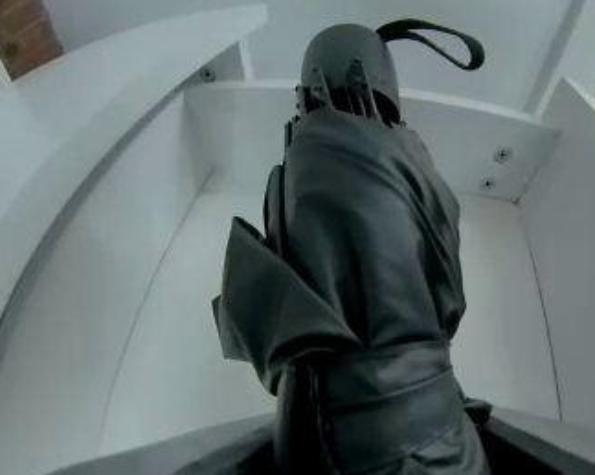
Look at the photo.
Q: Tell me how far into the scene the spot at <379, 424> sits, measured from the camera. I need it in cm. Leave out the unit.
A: 6.5
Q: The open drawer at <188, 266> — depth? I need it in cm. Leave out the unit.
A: 21.3
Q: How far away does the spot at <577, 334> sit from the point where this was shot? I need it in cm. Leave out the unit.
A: 10.1
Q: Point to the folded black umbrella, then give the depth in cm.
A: <364, 266>, 8.2 centimetres
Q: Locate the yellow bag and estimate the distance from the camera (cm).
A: Not in frame.
